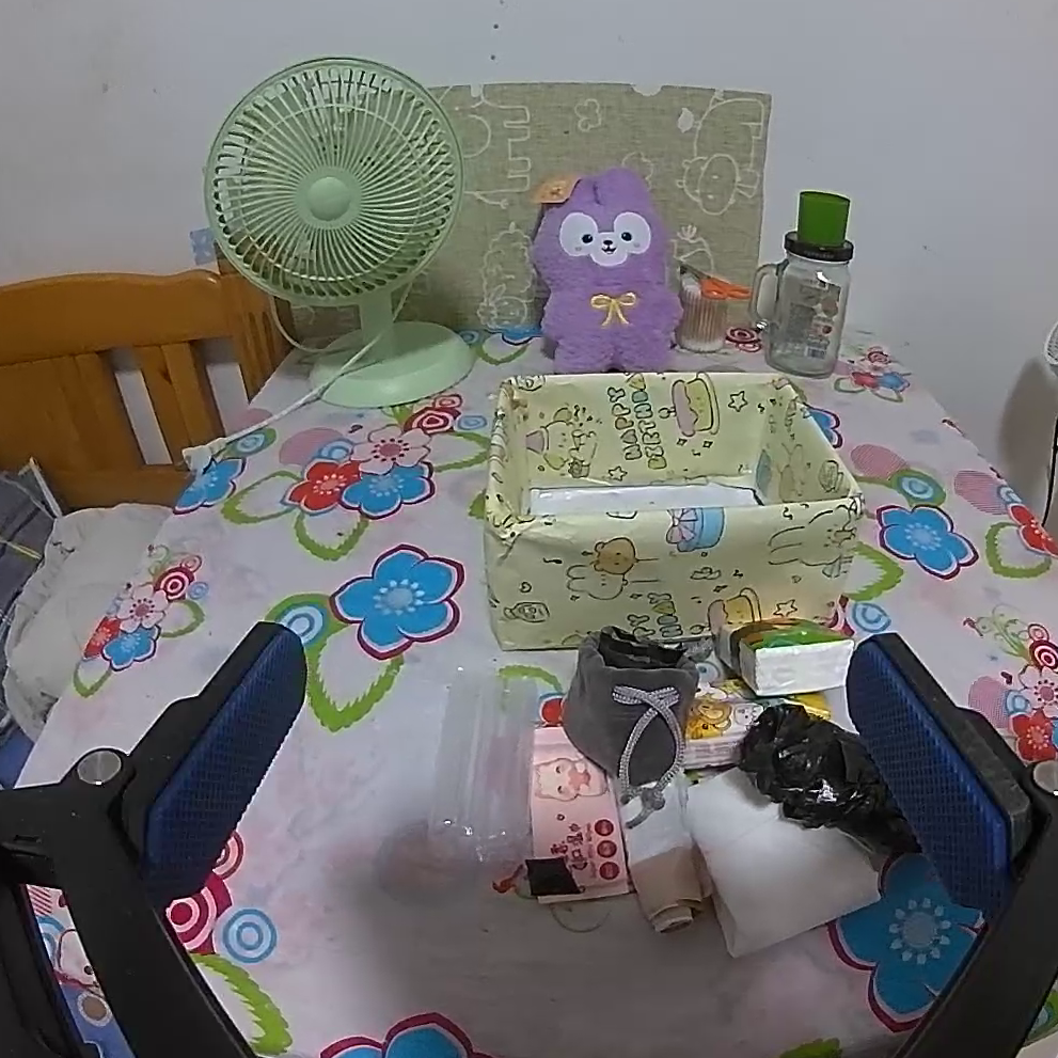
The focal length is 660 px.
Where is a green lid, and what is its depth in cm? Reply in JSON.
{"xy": [824, 218], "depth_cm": 58.8}
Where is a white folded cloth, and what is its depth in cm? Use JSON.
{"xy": [779, 881], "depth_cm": 22.1}
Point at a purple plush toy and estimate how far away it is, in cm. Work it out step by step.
Pixel: (609, 277)
Opposite edges: (540, 283), (672, 263)
Size in the image = √((672 - 540)² + (283 - 263)²) = 134 px
Real size ≈ 13.7 cm
Distance from the camera = focal length × real size / size in the image = 660 × 13.7 / 134 = 67.5 cm
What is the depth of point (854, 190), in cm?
69.3
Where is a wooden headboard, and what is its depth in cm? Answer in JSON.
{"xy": [65, 358], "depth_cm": 72.0}
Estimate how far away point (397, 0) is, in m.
0.57
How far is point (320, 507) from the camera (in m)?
0.48
